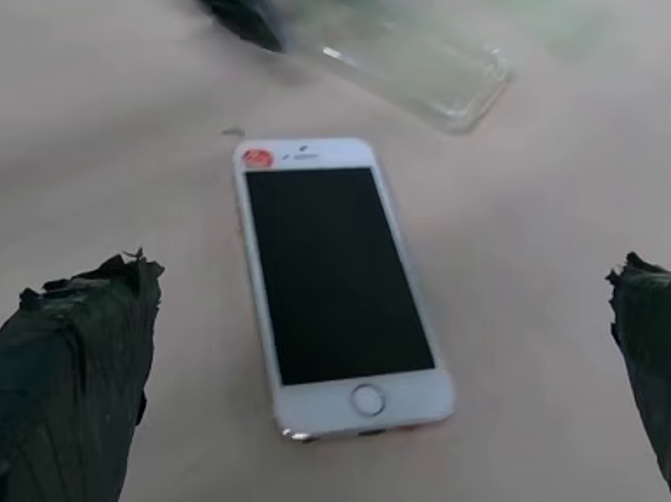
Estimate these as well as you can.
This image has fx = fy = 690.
The white smartphone has a width of 2.2 inches.
Out of the white smartphone and the small red sticker at 256,157, closest to the camera is the white smartphone.
